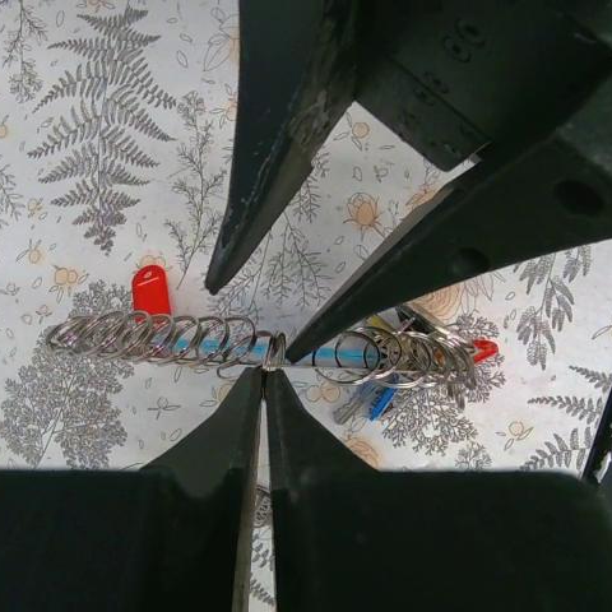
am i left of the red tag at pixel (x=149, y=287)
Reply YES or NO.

NO

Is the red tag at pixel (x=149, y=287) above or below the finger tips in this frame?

above

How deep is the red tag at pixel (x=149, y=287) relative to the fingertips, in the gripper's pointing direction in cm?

12.1 centimeters

